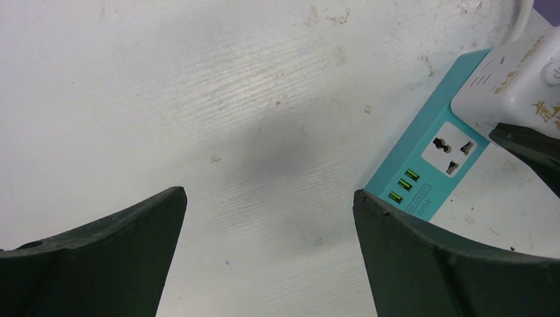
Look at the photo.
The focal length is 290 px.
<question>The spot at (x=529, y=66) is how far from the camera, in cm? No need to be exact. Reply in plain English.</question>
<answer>Looking through the camera, the spot at (x=529, y=66) is about 15 centimeters away.</answer>
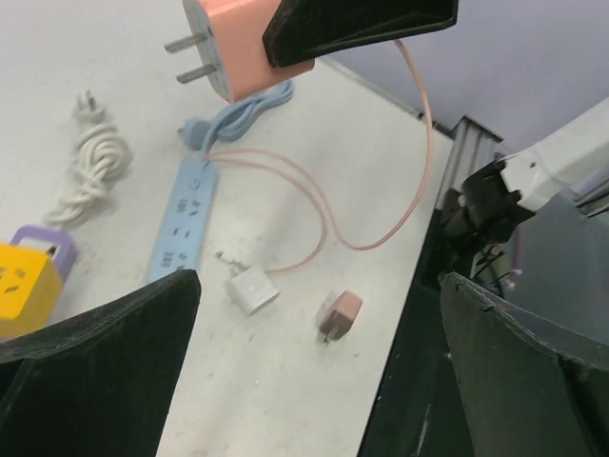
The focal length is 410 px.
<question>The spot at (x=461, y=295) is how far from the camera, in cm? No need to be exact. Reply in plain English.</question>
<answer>Looking through the camera, the spot at (x=461, y=295) is about 12 centimeters away.</answer>
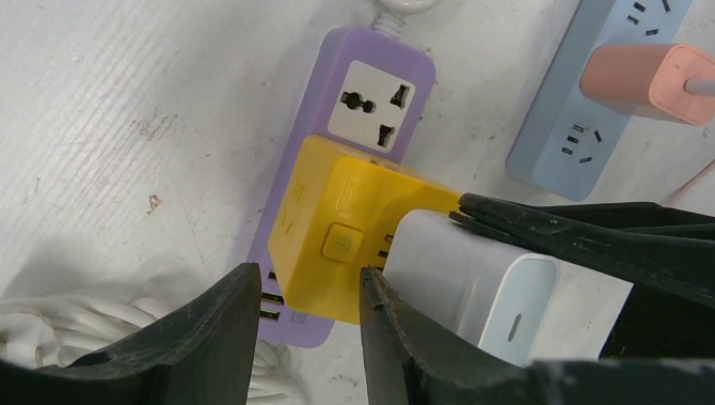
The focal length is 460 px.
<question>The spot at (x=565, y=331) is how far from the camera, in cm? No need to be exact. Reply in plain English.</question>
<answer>Looking through the camera, the spot at (x=565, y=331) is about 34 centimeters away.</answer>
